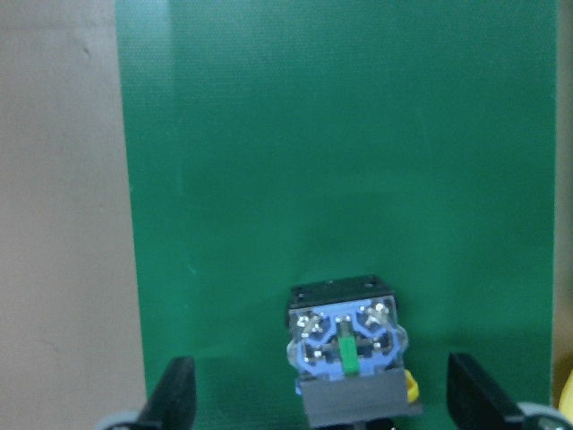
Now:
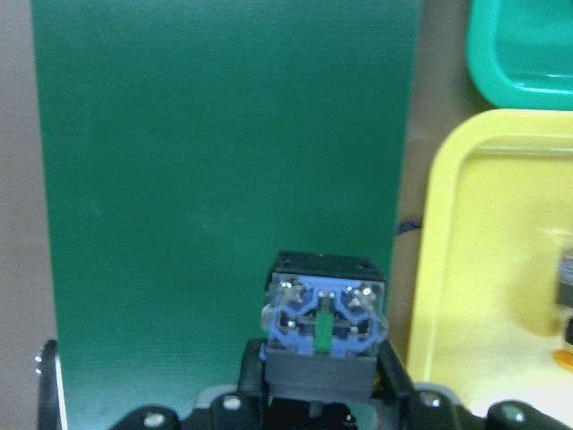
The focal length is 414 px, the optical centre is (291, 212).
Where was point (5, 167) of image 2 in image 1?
[97, 397]
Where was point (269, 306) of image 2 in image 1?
moved
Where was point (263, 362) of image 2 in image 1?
on the gripper
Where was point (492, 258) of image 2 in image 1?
out of view
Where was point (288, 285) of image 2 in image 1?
moved
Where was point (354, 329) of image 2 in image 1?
moved
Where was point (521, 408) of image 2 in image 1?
on the gripper
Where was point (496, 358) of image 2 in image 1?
out of view
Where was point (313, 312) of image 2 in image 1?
moved
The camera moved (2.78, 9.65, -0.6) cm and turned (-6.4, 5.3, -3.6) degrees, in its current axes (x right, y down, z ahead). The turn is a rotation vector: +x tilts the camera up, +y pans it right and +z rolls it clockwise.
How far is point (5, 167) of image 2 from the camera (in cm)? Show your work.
In image 1: (97, 397)
Lens distortion: small
With the camera's turn undone = (97, 397) rotated by (6.4, -5.3, 3.6) degrees = (47, 338)
Shift in y = 338 − 167 = 171 px
Pixels from centre = 338 − 212 = 126 px
Depth = (focal length × move down − pixels from centre × move ahead) / shift = (414 × 9.65 − 126 × (-0.6)) / 171 = (3995.1 − (-75.6)) / 171 = 4070.7 / 171 = 23.8 cm
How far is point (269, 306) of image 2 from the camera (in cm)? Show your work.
In image 1: it moved, so can't triangulate
Depth ≈ 14.1 cm
